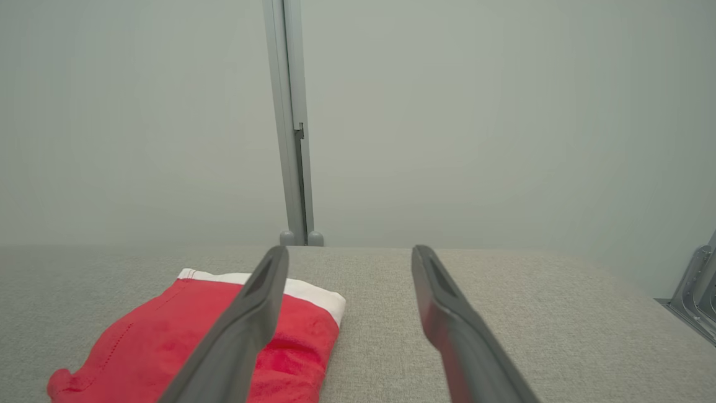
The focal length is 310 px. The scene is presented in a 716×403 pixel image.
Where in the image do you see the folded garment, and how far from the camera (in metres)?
(164, 340), 0.189 metres

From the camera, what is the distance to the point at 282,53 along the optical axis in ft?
2.07

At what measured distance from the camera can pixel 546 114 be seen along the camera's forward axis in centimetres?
63.8

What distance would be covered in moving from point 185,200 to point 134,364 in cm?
63.1

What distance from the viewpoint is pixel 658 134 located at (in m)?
0.64

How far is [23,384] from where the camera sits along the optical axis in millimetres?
199

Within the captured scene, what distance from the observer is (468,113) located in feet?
2.12

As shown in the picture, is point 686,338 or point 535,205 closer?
point 686,338

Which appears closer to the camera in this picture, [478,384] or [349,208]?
[478,384]

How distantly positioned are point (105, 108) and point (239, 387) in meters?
0.84

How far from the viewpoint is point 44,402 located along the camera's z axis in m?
0.19

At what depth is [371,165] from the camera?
69.2cm

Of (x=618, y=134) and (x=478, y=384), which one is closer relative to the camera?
(x=478, y=384)

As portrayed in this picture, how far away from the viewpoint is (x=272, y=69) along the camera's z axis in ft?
2.08

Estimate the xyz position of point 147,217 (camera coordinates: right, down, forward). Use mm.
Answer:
(-534, 40, 748)

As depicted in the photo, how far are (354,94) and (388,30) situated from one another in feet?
0.42

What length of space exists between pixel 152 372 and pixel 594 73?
80.0 cm

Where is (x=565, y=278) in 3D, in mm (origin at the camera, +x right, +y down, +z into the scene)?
(246, 91, 364)
